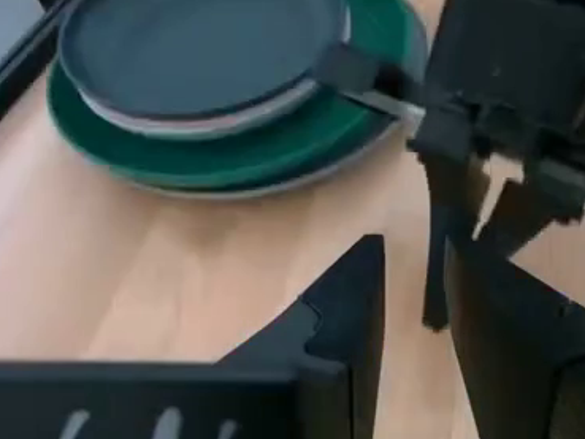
Would the fingers be to the left of the dark grey-black plate at <198, 30> in this picture?
1: No
2: Yes
Answer:
1
Tell me: which way should the gripper move sideways to avoid the large dark green plate at <252, 157>, left or right?
1: left
2: right
Answer:
2
Gripper should avoid the dark grey-black plate at <198, 30>. Up or down in the image?
1: down
2: up
Answer:
1
Using the dark grey-black plate at <198, 30> as the anchor, which vertical direction in the image is the large dark green plate at <252, 157>? Choose up or down.
1: down
2: up
Answer:
1
